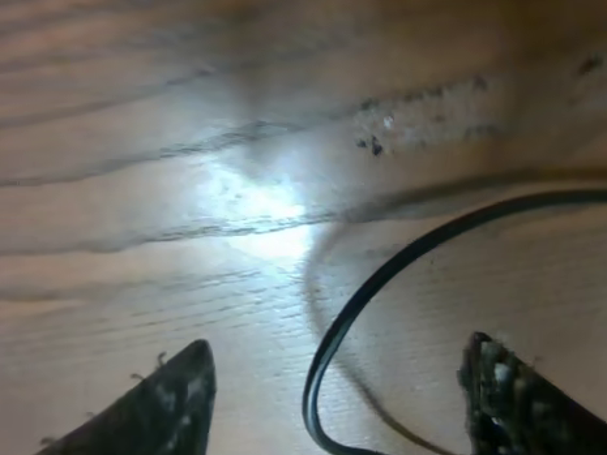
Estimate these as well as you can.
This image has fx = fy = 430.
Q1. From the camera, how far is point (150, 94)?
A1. The camera is 10.5 centimeters from point (150, 94).

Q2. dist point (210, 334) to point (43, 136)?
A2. Around 8.5 centimeters, point to point.

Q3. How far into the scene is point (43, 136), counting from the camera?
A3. I'd say 11.2 centimeters.

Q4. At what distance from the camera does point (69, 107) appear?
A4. Estimated at 10.7 centimeters.

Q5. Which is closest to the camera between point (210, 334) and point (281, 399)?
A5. Point (210, 334), by the look of it.

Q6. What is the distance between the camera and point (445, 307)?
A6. The depth is 15.0 centimeters.

